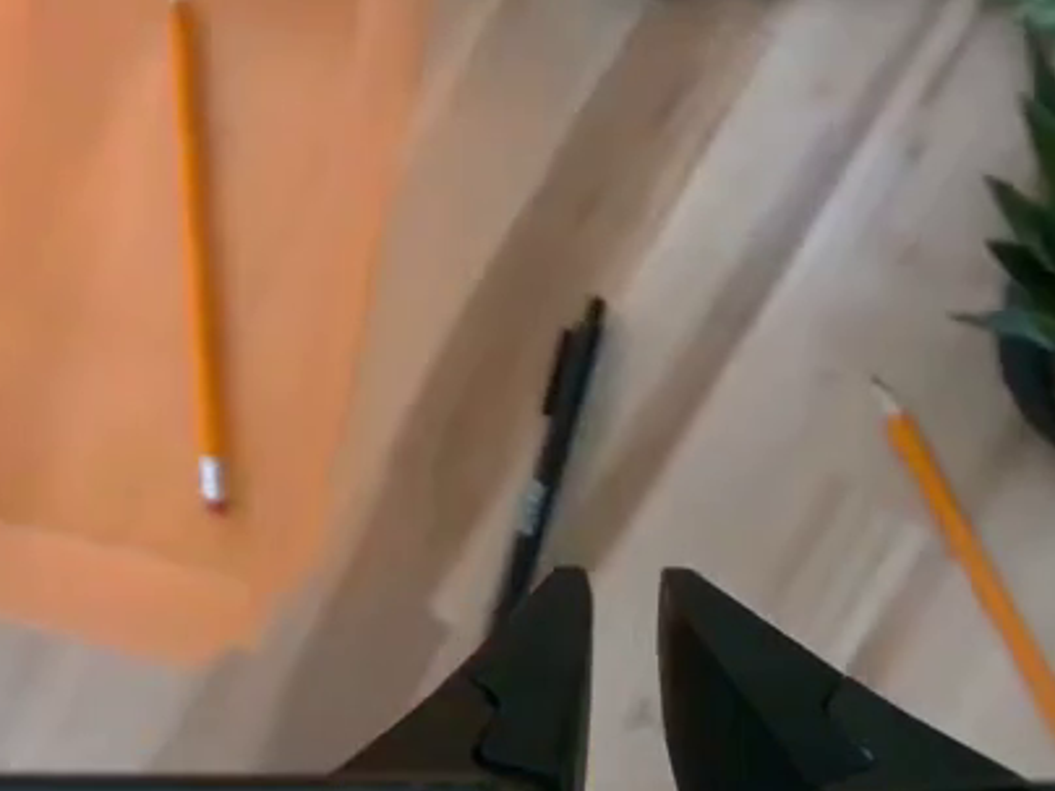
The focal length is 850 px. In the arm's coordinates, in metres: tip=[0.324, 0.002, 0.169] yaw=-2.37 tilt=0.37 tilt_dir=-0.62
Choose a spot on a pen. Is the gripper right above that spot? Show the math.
Pen: at (554, 458)
Going straight down, the gripper lands at: (627, 526)
Gap right in the image ~ -0.024 m
Gap up in the image ~ 0.024 m
Image right, in the arm's axes = (cos(yaw), sin(yaw)) = (cos(-2.37), sin(-2.37)) = (-0.717, -0.697)
Image up, in the arm's axes = (-sin(yaw), cos(yaw)) = (0.697, -0.717)
Move = gap right * image right + gap up * image up = -0.024 * (-0.717, -0.697) + 0.024 * (0.697, -0.717) = (0.034, 0.000) m
Target = tip + move = (0.324, 0.002) + (0.034, 0.000) = (0.358, 0.002) m
Length of the move = sqrt(0.034**2 + 0.000**2) = 0.034 m
Lined up (within 0.02 m)? 0.034 >= 0.02, so no
